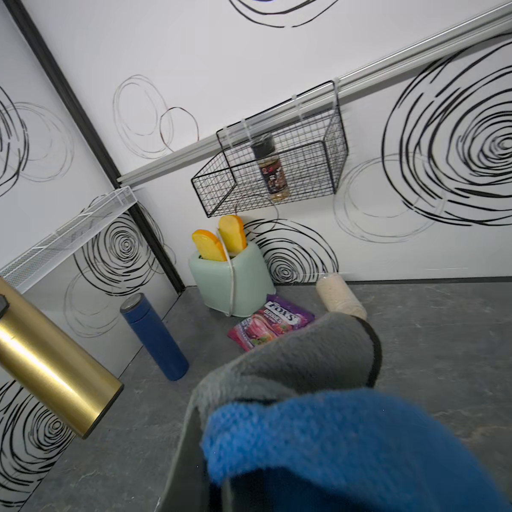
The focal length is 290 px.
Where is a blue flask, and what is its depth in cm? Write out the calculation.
Position in the image: (144, 321)
Edges: (128, 298), (182, 376)
Apparent size = sqrt((182 - 128)^2 + (376 - 298)^2) = 95 px
Real size: about 22.7 cm
Distance = focal length * real size / apparent size = 290 * 22.7 / 95 = 69.3 cm
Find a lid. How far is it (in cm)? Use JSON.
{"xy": [263, 146], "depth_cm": 48.7}
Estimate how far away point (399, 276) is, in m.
0.676
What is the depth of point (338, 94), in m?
0.509
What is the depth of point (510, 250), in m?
0.540
